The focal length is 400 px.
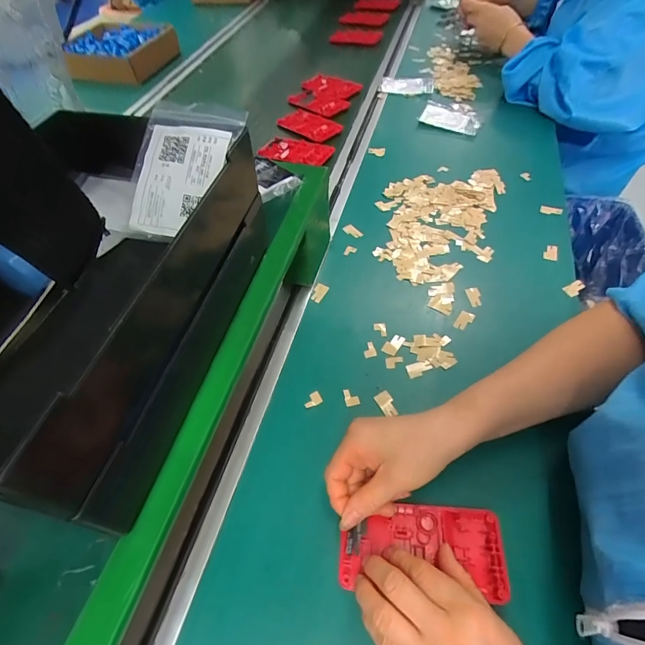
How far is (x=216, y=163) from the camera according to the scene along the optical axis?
0.900 ft

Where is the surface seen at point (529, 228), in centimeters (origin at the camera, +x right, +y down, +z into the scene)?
(27.8, -12.7, 53.4)

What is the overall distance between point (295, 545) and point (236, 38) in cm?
146.2

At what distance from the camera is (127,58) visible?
812 mm

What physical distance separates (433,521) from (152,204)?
321 millimetres

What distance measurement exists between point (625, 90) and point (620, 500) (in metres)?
0.713

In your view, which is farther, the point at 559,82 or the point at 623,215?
the point at 623,215

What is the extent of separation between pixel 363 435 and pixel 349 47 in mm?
1019

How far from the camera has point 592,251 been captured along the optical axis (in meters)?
0.785

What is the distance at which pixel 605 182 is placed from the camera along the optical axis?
85.3cm

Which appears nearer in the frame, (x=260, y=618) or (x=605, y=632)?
(x=605, y=632)

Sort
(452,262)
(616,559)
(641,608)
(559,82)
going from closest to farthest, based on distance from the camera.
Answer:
(641,608)
(616,559)
(452,262)
(559,82)

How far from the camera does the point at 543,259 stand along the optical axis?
0.496 m

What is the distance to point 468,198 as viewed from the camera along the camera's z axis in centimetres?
56.2

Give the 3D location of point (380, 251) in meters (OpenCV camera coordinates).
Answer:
(0.073, -0.090, 0.505)

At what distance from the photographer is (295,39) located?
3.866ft

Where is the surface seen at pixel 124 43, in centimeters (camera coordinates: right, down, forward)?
(-43.0, -60.5, 85.9)

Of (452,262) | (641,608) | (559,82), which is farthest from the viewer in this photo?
(559,82)

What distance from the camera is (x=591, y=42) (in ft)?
2.088

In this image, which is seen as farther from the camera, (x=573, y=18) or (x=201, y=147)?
(x=573, y=18)

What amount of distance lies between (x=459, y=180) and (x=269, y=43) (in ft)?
3.333

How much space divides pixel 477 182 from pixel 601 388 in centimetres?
37.1

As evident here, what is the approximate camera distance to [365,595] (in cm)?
27.1
